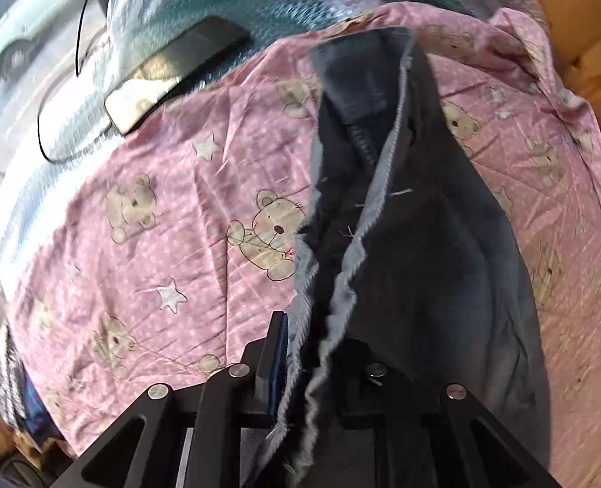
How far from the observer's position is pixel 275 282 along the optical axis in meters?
0.167

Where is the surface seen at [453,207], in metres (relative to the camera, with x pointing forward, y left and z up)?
(0.157, -0.102, 0.025)

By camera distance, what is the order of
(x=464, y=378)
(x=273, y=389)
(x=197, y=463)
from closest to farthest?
1. (x=197, y=463)
2. (x=273, y=389)
3. (x=464, y=378)

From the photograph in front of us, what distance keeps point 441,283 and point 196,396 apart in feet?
0.505

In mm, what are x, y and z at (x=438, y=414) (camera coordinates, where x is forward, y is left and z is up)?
(55, -37, -46)

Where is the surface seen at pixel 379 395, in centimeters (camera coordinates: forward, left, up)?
(6.5, -2.2, -4.3)

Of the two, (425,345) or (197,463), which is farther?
(425,345)

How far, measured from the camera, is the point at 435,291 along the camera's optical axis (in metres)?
0.157

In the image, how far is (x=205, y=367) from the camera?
0.539 ft

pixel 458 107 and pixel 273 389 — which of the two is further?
pixel 458 107

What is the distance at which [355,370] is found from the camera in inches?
3.00

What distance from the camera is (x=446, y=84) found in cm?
17.2

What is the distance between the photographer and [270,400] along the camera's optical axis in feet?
0.214

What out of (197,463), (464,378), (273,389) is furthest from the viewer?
(464,378)

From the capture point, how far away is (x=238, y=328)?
0.165 metres

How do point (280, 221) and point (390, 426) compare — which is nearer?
point (390, 426)

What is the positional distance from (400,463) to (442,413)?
0.022 metres

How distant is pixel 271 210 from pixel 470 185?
0.452 feet

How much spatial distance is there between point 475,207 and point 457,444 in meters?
0.158

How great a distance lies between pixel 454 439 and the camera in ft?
0.145

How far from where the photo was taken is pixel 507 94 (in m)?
0.164

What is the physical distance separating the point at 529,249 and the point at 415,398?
176 mm

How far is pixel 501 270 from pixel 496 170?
0.249 feet
